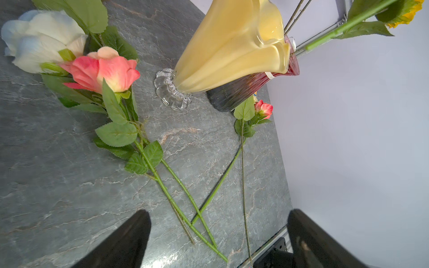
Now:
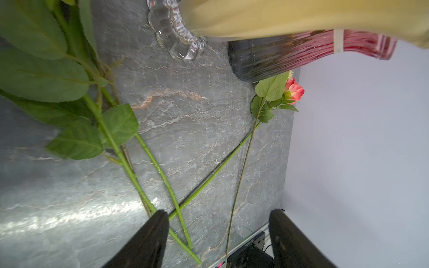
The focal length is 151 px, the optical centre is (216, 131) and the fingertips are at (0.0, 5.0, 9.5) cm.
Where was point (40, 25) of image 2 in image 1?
[118, 110]
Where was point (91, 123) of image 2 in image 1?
[139, 155]
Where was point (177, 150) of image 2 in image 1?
[188, 168]
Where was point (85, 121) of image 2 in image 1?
[137, 153]
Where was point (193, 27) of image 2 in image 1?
[183, 90]
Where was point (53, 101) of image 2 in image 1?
[122, 145]
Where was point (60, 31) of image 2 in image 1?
[123, 111]
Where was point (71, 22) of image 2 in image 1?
[126, 106]
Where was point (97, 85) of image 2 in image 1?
[139, 134]
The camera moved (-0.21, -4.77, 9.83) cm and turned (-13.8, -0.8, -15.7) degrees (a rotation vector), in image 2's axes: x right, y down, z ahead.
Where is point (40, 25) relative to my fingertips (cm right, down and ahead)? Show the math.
Same point in image 1: (118, 110)
Lens distortion: small
With the camera's turn undone = (118, 110) rotated by (13.8, 0.8, 15.7) degrees = (128, 43)
Disparity in x = 128 - 40 = 88 px
Pixels from centre = 128 - 216 = -88 px
Depth = (focal length × move right - pixels from centre × move ahead) / disparity = (151 × (-0.21) - (-88) × 9.83) / 88 = (-31.71 - (-865.04)) / 88 = 833.33 / 88 = 9.5 cm
Right of the camera ≈ -11.1 cm
Down from the camera ≈ -6.3 cm
Offset = (right, down, depth) - fingertips = (-11.1, -6.3, 9.5) - (0.0, 5.0, 9.5) = (-11.1, -11.3, 0.0) cm
Between the fingers? no
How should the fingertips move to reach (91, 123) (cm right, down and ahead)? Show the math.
Same point in image 1: (139, 155)
Lens distortion: small
With the camera's turn undone = (139, 155) rotated by (13.8, 0.8, 15.7) degrees = (142, 97)
Disparity in x = 142 - 91 = 51 px
Pixels from centre = 142 - 216 = -74 px
Depth = (focal length × move right - pixels from centre × move ahead) / disparity = (151 × (-0.21) - (-74) × 9.83) / 51 = (-31.71 - (-727.42)) / 51 = 695.71 / 51 = 13.6 cm
Right of the camera = (x - centre x) × depth / focal length = (91 - 216) × 13.6 / 151 = -11.3 cm
Down from the camera = (y - centre y) × depth / focal length = (123 - 131) × 13.6 / 151 = -0.7 cm
Offset = (right, down, depth) - fingertips = (-11.3, -0.7, 13.6) - (0.0, 5.0, 9.5) = (-11.3, -5.7, 4.1) cm
Between the fingers? no
